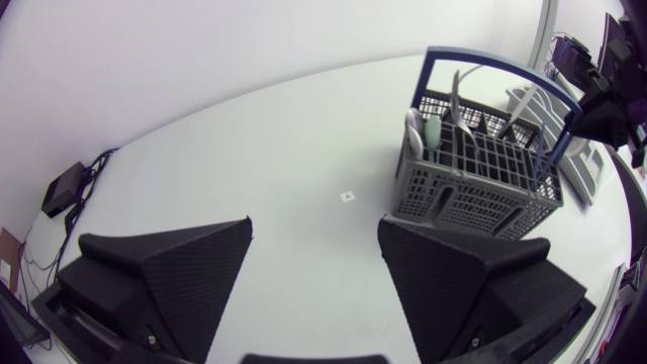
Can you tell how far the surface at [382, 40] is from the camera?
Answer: The surface at [382, 40] sits about 22.9 inches away.
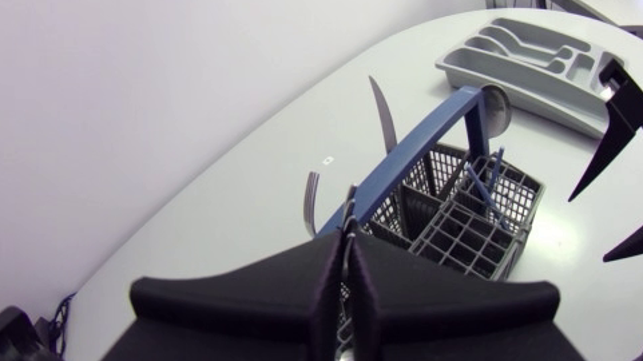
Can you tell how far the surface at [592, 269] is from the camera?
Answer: The surface at [592, 269] sits about 9.2 inches away.
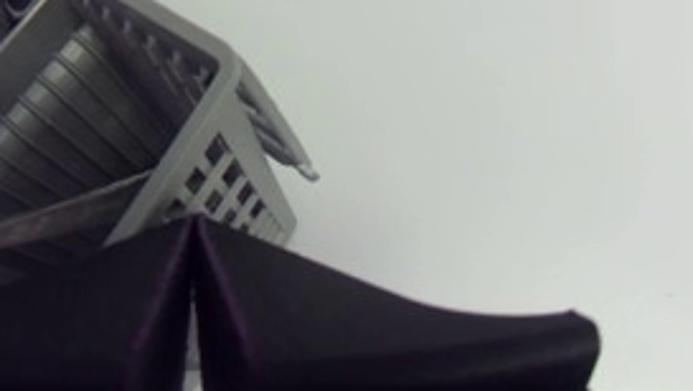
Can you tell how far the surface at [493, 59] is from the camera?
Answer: The surface at [493, 59] sits about 8.8 inches away.
